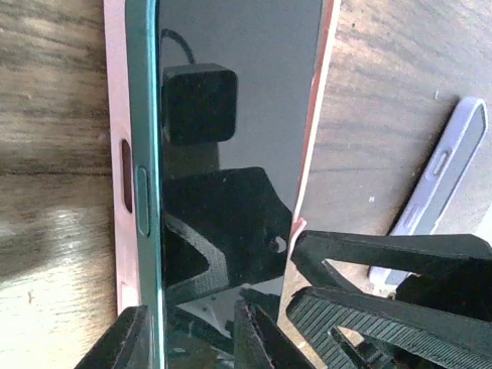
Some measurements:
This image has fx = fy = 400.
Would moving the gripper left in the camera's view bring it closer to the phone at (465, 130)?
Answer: no
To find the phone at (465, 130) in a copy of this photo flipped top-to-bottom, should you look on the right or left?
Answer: right
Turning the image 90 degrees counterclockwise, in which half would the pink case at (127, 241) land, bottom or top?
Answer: bottom
